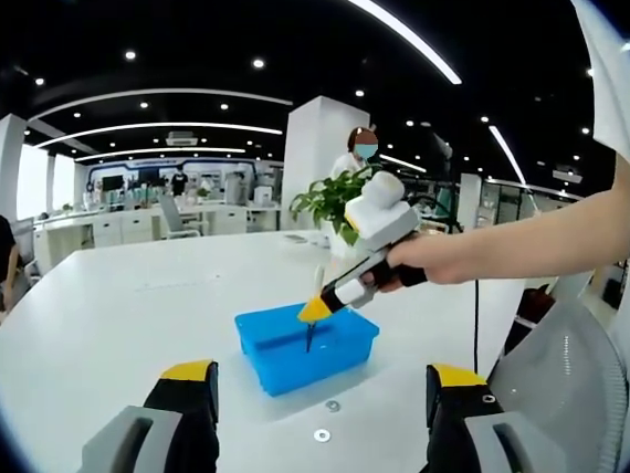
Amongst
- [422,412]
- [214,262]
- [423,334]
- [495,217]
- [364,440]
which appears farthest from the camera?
[495,217]

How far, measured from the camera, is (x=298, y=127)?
345.5 centimetres

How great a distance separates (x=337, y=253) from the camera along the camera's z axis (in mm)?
860

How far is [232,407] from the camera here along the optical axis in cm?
19.5

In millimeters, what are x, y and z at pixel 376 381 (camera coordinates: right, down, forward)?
(79, 187, 252)

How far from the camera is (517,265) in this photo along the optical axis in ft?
0.55

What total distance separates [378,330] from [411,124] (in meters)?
4.32

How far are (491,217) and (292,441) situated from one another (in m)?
6.48

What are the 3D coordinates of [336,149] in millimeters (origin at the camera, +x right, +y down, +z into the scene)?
(304, -1264, 3216)

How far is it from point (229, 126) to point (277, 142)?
118.9 centimetres

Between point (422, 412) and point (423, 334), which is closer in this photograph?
point (422, 412)

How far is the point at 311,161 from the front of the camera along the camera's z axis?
3.18 m

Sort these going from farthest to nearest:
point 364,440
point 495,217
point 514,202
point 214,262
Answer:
point 495,217 → point 514,202 → point 214,262 → point 364,440

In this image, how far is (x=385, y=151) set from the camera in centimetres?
458.0

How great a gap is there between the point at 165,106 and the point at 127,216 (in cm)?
265.5

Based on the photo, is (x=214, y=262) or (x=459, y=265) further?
(x=214, y=262)

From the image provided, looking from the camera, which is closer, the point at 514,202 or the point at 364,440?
the point at 364,440

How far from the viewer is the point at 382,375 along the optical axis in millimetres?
263

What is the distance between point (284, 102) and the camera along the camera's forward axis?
3481mm

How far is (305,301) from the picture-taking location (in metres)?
0.48

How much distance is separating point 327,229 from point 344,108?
3.01m

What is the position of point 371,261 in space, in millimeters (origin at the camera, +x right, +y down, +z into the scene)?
(62, 27, 246)

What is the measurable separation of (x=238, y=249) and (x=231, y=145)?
4751 mm
